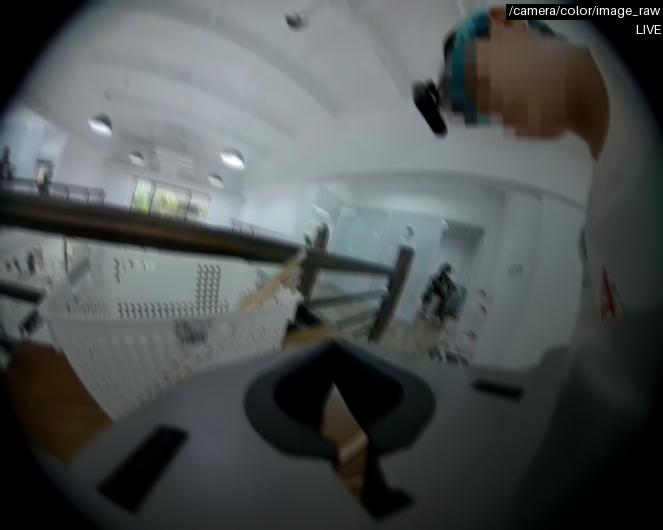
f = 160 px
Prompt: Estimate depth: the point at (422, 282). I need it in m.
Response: 3.07 m

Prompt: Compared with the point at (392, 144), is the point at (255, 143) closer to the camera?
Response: no

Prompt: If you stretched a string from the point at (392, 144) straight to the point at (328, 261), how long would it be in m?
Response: 2.07 m

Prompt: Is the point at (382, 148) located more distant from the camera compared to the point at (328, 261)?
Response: yes

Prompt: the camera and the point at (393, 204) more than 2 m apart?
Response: yes

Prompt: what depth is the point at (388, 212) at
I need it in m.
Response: 3.67 m

